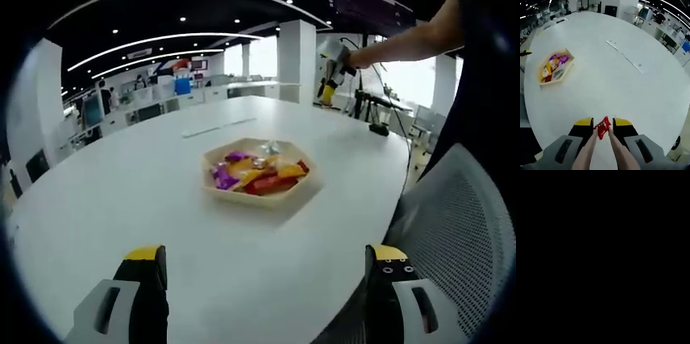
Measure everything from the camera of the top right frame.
(1) How far away does the white table near (633,92) sit from the point where this was shot?
1) 14.1 centimetres
2) 28.4 centimetres
Solution: 2
(2) Estimate the true distance between the white table near (633,92) and the spot at pixel (585,55).
1) 28.3 centimetres
2) 17.4 centimetres
3) 74.6 centimetres
4) 45.9 centimetres
Solution: 1
(3) Can you see whether the spot at pixel (540,90) or the spot at pixel (585,55) is farther from the camera?
1) the spot at pixel (585,55)
2) the spot at pixel (540,90)
Solution: 1
(4) Tell me the distance from the viewpoint to the spot at pixel (549,51).
1) 36.0 centimetres
2) 132.0 centimetres
3) 55.5 centimetres
4) 85.6 centimetres
Solution: 1
(5) Which is farther out, the spot at pixel (639,71) or the spot at pixel (543,73)?
1) the spot at pixel (543,73)
2) the spot at pixel (639,71)
Solution: 2
